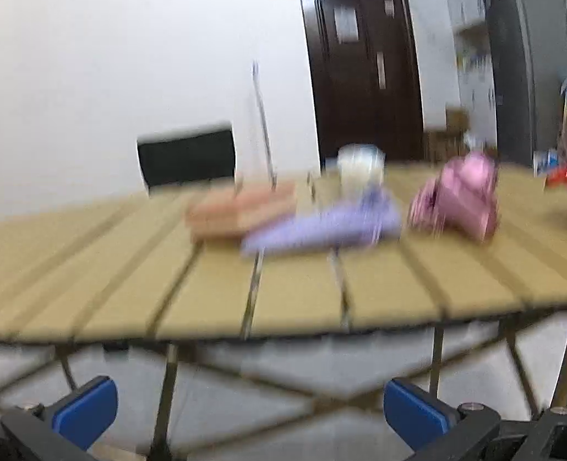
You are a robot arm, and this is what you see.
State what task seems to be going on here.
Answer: A gripper seems to be approaching a table, perhaps to pick up or tidy the items on it.
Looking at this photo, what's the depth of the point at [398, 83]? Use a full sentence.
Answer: The point at [398, 83] sits 3926 mm from the camera.
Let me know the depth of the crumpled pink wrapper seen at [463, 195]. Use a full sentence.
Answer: Along the camera's viewing axis, the crumpled pink wrapper seen at [463, 195] is 334 mm out.
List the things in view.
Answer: In view are a slatted table, an orange-pink item, a lavender item, a crumpled pink item, a whitish item, a black chair back or similar dark panel, a dark door and two blue-padded gripper fingers.
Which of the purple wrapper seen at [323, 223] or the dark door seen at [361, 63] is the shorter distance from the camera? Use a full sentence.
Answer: Comparing how far the purple wrapper seen at [323, 223] and the dark door seen at [361, 63] are from the camera, the nearer is the purple wrapper.
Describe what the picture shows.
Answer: A blurry view from a gripper shows a slatted table with a few colourful items on it, in a room with white walls and a dark door.
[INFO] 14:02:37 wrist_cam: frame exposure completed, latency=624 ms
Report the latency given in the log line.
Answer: 624 ms
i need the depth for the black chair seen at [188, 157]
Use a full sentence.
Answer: From the lens, the black chair seen at [188, 157] is about 1437 mm away.
